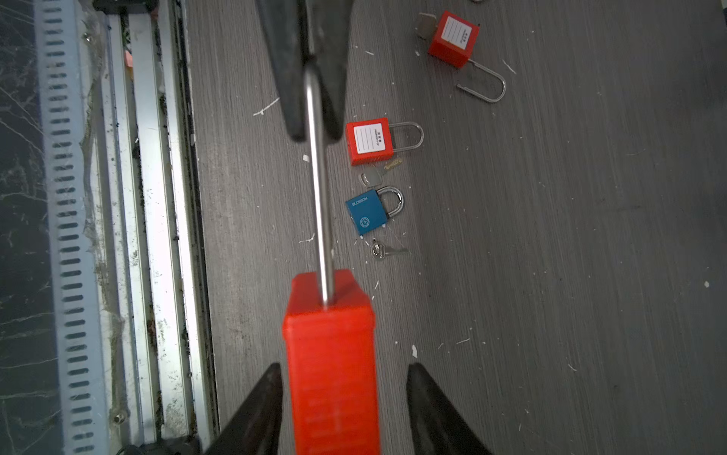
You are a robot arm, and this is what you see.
1. Which of the small blue padlock at <369, 215> or the keyed red padlock at <369, 143> leaves more empty space between itself and the bottom of the image?
The keyed red padlock.
2. Suppose a haze effect is added that grows stronger toward the top of the picture; which of the red block-shaped plastic padlock at <455, 36> or the keyed red padlock at <369, 143> looks hazier?
The red block-shaped plastic padlock.
